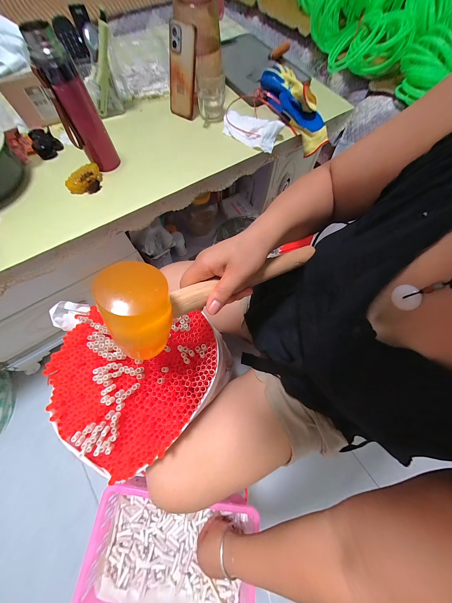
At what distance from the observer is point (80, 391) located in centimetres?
31.9

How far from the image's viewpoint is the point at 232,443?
335 millimetres

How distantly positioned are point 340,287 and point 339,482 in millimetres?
827

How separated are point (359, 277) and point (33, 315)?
2.669 ft

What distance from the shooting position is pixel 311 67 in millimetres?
1058

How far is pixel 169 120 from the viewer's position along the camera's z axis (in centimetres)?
61.2

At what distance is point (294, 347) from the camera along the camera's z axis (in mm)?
337

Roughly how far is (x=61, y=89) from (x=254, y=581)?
891mm

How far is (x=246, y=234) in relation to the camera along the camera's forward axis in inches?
9.45

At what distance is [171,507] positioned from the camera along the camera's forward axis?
0.310m

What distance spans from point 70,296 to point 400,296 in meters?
0.770

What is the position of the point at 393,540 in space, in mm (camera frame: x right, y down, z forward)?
(172, 245, 206)

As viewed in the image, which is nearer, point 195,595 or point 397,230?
point 397,230

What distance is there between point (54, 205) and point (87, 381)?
1.422 feet

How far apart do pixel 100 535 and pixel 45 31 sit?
0.930 meters

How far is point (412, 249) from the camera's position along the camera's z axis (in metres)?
0.187

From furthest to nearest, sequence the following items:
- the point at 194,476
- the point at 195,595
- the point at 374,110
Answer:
the point at 374,110 > the point at 195,595 > the point at 194,476

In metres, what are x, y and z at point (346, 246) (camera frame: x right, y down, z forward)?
(0.156, -0.070, 0.258)

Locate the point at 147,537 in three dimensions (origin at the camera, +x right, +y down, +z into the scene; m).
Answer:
(-0.172, 0.519, 0.441)

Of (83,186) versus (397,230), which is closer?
(397,230)

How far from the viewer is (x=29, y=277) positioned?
18.15 inches

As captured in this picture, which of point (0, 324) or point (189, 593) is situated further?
point (0, 324)

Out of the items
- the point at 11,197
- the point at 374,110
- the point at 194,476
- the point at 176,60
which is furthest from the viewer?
the point at 374,110
